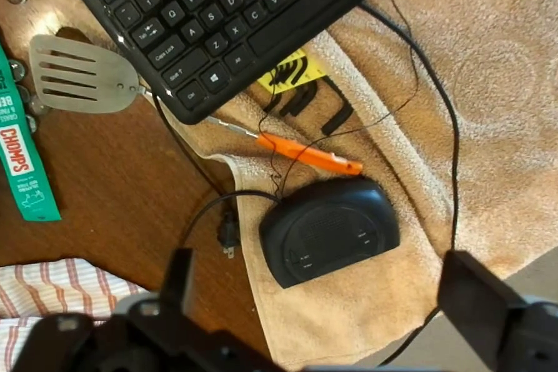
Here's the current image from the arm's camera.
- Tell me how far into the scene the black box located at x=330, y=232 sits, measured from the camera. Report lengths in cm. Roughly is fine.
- 45 cm
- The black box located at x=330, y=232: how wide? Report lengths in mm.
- 93 mm
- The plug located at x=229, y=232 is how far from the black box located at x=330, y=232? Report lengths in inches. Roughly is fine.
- 4 in
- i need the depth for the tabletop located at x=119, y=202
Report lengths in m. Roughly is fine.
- 0.47 m
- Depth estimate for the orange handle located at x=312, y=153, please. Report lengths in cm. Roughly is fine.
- 43 cm
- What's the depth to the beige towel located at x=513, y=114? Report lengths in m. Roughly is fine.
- 0.45 m
